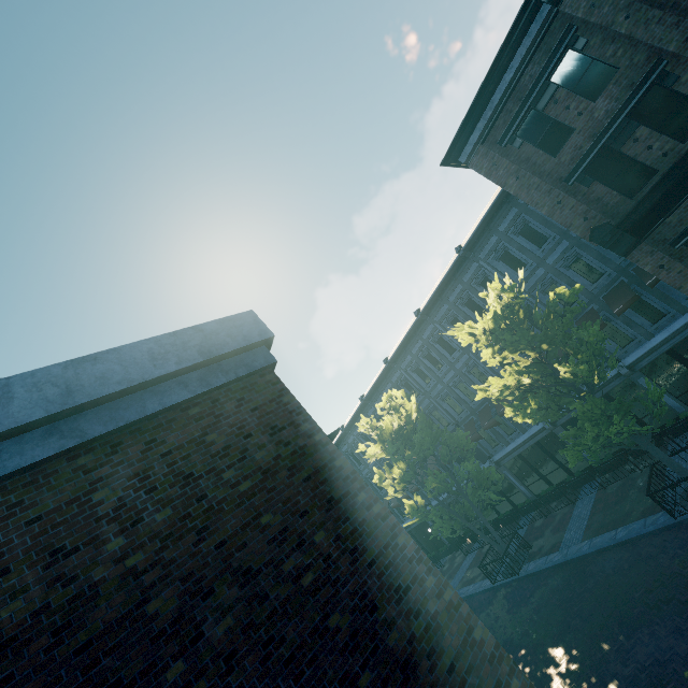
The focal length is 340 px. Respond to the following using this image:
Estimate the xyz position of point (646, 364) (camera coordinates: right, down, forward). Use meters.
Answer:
(14.09, 0.98, 16.02)

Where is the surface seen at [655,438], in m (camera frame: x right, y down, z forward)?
(13.52, 4.09, 14.95)

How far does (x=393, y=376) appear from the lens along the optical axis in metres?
27.1

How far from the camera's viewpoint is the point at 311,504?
13.2 ft

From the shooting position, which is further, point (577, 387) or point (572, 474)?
point (572, 474)

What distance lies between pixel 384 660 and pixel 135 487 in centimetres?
295

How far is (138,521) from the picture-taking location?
3.33m

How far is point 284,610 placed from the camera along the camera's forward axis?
3.25m

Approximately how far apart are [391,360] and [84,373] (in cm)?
2310

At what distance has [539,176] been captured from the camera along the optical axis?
13.3 metres

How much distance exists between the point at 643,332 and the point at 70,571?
20.7 meters

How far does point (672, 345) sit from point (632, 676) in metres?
12.8

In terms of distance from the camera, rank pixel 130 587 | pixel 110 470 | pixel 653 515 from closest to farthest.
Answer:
pixel 130 587, pixel 110 470, pixel 653 515

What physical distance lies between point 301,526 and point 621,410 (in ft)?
42.8

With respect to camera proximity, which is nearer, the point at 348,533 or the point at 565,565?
the point at 348,533

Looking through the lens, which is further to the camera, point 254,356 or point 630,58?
point 630,58

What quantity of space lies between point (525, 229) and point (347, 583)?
19096mm

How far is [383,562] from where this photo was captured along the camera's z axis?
12.6 ft

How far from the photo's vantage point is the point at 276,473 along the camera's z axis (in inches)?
162

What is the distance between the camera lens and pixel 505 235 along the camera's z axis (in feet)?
60.5

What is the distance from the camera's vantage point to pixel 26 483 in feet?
10.6

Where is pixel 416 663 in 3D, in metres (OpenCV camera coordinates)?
(0.70, 3.09, 3.32)

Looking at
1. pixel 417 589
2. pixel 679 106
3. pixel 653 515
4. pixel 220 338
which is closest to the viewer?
pixel 417 589
